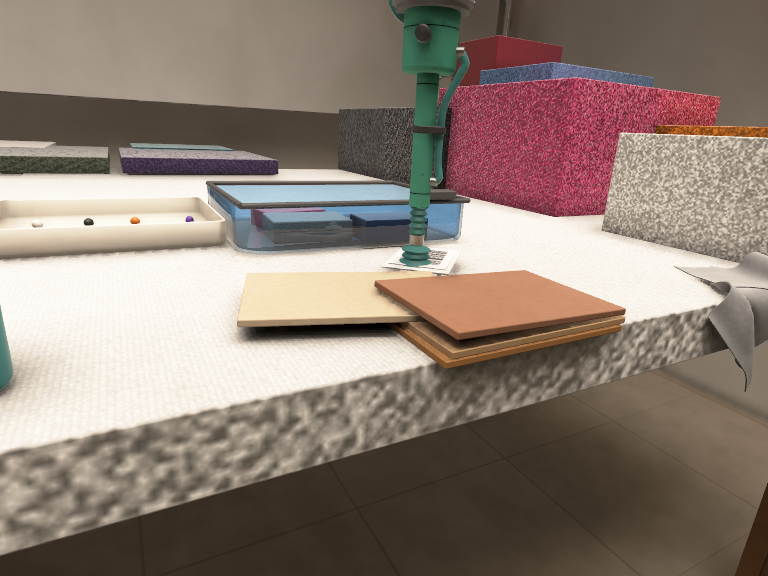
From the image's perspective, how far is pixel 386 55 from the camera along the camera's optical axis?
2109 mm

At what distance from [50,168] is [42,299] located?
2.801 ft

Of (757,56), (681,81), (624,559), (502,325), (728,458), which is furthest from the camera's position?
(681,81)

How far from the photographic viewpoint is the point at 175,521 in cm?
107.9

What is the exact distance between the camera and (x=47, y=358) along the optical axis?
10.36 inches

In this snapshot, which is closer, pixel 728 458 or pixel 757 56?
pixel 728 458

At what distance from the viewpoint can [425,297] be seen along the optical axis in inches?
12.83

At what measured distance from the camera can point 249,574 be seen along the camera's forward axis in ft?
3.15

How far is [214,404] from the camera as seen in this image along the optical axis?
0.750ft

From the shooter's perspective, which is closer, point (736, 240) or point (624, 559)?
point (736, 240)

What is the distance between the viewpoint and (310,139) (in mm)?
2294

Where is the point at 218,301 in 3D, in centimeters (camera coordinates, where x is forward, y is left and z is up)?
(35.9, 12.2, -1.0)

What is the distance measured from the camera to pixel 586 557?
104.2cm

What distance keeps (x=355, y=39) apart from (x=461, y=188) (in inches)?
51.66

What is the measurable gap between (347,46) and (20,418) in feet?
6.87

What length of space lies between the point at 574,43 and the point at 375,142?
1366mm

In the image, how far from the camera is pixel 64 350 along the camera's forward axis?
273 millimetres

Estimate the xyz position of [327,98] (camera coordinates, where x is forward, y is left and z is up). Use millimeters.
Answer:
(2045, 237, 794)

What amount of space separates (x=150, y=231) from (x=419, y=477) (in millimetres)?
1003

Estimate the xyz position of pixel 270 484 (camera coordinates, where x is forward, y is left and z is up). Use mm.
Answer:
(1204, 280, -485)

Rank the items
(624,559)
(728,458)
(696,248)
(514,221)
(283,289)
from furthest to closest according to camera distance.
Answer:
(728,458)
(624,559)
(514,221)
(696,248)
(283,289)

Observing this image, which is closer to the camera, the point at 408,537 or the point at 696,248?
the point at 696,248

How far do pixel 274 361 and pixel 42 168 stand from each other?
1025 mm
